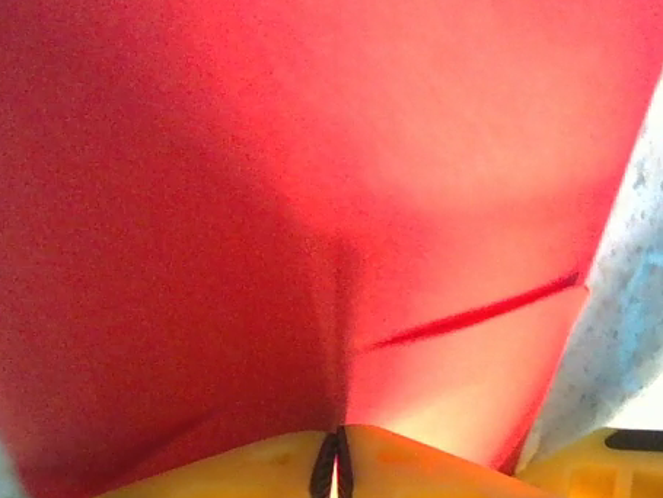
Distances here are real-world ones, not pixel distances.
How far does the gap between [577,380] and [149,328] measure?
110 millimetres

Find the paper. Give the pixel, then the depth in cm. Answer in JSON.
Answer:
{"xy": [263, 141], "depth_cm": 6.2}

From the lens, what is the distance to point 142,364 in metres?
0.066

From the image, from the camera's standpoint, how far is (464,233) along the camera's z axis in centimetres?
8.5

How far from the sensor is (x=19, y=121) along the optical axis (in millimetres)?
48

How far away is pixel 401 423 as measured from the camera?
0.099m

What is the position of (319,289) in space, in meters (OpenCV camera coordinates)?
(-0.002, 0.005, 0.076)

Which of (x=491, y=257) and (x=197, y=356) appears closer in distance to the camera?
(x=197, y=356)

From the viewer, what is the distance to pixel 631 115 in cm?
9.6

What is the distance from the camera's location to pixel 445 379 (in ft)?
0.328

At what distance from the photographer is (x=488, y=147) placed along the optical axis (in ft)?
0.263

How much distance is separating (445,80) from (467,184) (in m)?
0.016

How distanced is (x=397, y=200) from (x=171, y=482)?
0.149 feet

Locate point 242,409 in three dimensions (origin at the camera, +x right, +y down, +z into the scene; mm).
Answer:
(-12, 22, 79)

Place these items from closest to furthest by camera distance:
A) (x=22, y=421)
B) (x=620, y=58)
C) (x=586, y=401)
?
(x=22, y=421) < (x=620, y=58) < (x=586, y=401)

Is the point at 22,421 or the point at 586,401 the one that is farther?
the point at 586,401

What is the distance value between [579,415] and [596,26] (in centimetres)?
10.4

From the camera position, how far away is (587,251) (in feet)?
0.351
